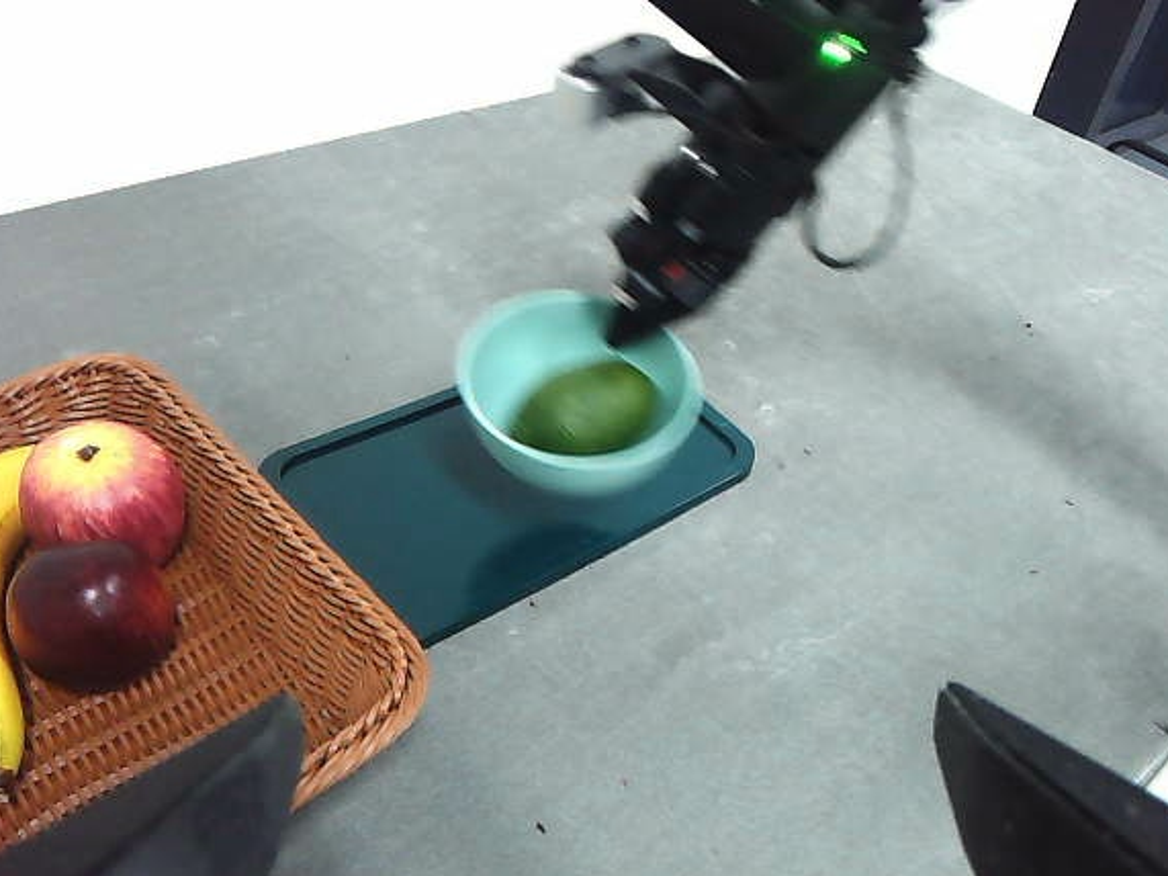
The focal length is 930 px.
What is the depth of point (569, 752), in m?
0.429
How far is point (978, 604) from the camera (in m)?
0.517
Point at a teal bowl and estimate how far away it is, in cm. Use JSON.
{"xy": [567, 455], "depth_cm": 49.6}
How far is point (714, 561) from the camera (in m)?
0.519
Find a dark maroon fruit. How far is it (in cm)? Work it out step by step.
Position in the image: (88, 612)
Edge pixels: (91, 543), (91, 690)
Span in the image = 690 - 543 = 147 px
Physical span ≈ 6.4 cm
Distance = focal length · physical span / span in the image = 930 · 6.4 / 147 = 40.5 cm
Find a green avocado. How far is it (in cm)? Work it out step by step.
Position in the image: (586, 408)
Edge pixels: (520, 408), (657, 408)
Span in the image = 657 - 520 = 137 px
Physical span ≈ 7.5 cm
Distance = focal length · physical span / span in the image = 930 · 7.5 / 137 = 50.9 cm
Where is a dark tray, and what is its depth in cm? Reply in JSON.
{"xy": [424, 522], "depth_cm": 51.4}
